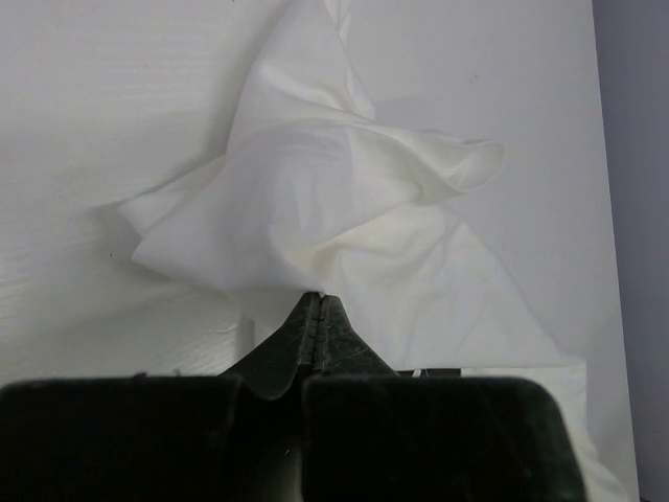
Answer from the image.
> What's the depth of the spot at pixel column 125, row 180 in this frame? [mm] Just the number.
168
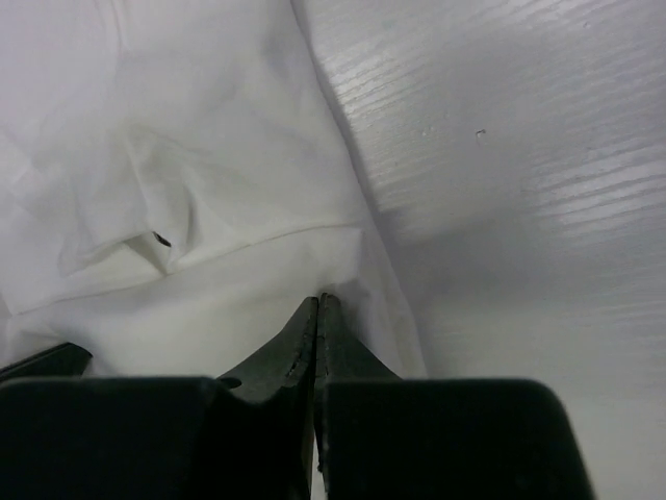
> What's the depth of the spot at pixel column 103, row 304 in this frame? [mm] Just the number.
202
